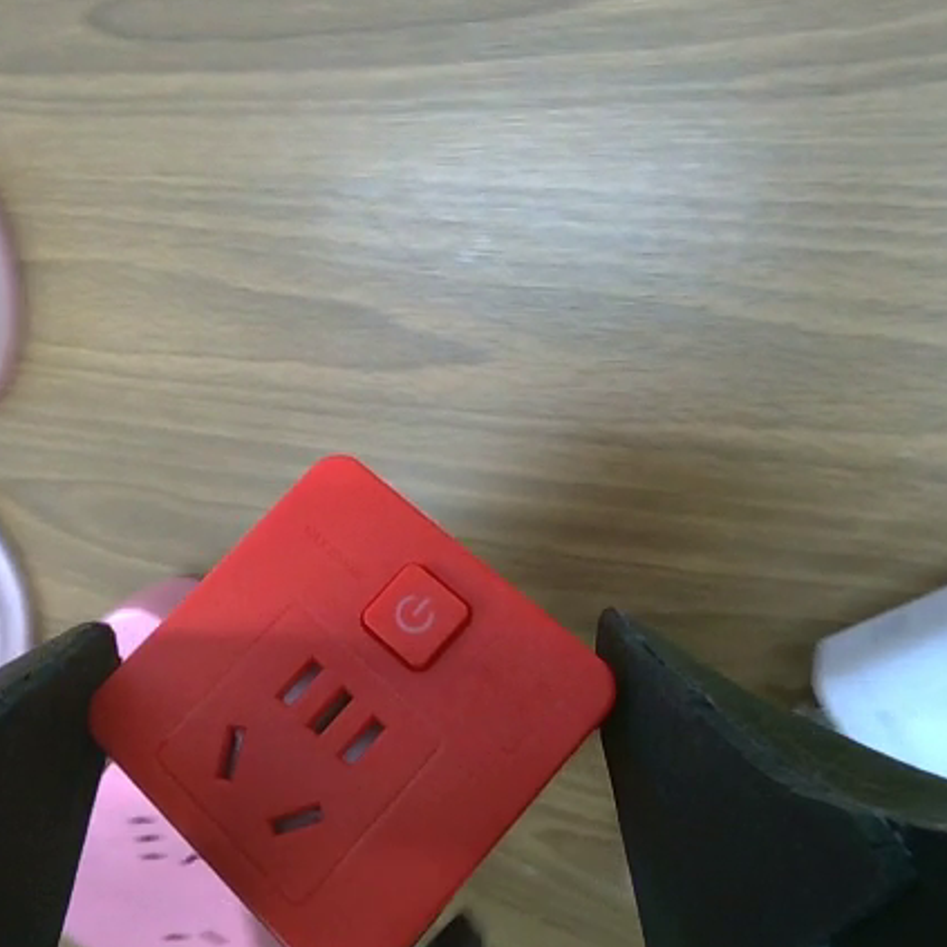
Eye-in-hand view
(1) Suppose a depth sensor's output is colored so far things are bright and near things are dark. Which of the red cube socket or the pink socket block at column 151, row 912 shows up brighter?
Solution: the pink socket block
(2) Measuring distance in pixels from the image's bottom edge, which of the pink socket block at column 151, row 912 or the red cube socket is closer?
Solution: the pink socket block
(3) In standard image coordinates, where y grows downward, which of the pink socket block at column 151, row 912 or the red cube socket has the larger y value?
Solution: the pink socket block
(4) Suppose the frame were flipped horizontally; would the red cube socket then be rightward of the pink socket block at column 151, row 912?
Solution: no
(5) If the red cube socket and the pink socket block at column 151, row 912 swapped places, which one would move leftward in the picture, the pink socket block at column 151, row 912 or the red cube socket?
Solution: the red cube socket
